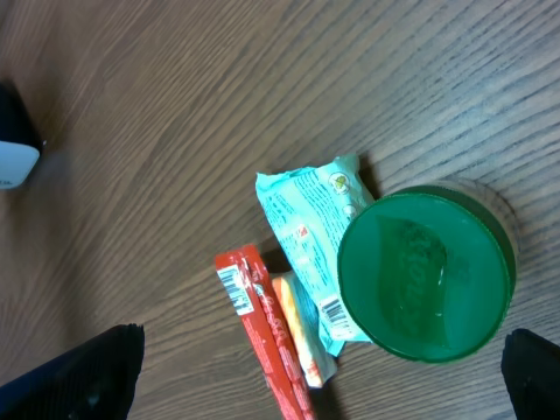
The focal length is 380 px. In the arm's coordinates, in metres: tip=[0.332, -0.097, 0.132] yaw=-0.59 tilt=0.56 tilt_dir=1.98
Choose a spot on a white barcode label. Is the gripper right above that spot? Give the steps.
White barcode label: at (230, 274)
Spot straight below the gripper: (393, 282)
Error right in the image ≈ -0.125 m
Error up in the image ≈ -0.029 m (measured parallel to the ground, though from here the point appears above the landing spot)
Image right, in the arm's axes = (cos(yaw), sin(yaw)) = (cos(-0.59), sin(-0.59)) = (0.831, -0.556)
Image up, in the arm's axes = (-sin(yaw), cos(yaw)) = (0.556, 0.831)
Move = error right × image right + error up × image up = -0.125 × (0.831, -0.556) + (-0.029) × (0.556, 0.831) = (-0.120, 0.045) m
Goal = tip + move = (0.332, -0.097) + (-0.120, 0.045) = (0.212, -0.052) m
Length of the move = √((-0.120)² + 0.045²) = 0.128 m
Lined up (within 0.02 m)? 0.128 ≥ 0.02, so no
